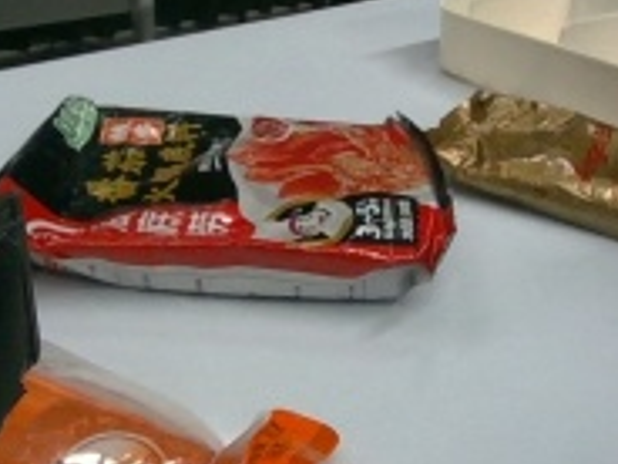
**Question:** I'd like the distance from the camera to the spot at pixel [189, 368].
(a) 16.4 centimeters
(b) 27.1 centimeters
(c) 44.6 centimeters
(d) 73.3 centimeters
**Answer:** (b)

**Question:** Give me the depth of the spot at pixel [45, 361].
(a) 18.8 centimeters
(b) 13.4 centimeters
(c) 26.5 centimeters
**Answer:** (c)

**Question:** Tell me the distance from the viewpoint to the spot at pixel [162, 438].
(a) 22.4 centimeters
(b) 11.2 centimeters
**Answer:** (a)

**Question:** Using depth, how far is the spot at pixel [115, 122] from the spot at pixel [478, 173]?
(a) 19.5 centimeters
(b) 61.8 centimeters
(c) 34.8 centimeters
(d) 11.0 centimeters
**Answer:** (a)

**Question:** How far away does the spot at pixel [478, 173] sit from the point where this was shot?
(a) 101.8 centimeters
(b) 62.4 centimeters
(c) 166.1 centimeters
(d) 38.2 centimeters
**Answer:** (d)

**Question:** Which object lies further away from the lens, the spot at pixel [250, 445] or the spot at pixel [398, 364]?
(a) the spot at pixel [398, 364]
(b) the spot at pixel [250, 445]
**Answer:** (a)

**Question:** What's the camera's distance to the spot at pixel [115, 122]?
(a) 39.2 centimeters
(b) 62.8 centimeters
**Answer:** (a)

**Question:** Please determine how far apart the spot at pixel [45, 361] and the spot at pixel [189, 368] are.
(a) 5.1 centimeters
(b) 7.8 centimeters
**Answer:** (a)

